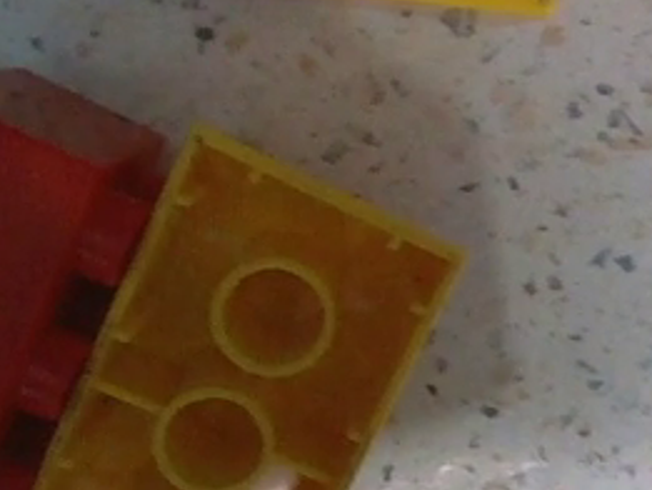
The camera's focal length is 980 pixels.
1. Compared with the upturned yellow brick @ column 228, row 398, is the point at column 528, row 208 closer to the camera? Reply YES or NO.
NO.
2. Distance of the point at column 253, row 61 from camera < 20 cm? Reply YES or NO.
YES.
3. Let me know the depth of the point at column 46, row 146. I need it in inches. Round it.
The depth is 4 in.
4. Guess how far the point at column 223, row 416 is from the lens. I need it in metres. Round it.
Close to 0.11 m.
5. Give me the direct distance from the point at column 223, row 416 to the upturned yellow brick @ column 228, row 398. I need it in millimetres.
They're about 6 mm apart.
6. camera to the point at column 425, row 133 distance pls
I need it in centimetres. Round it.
The depth is 12 cm.
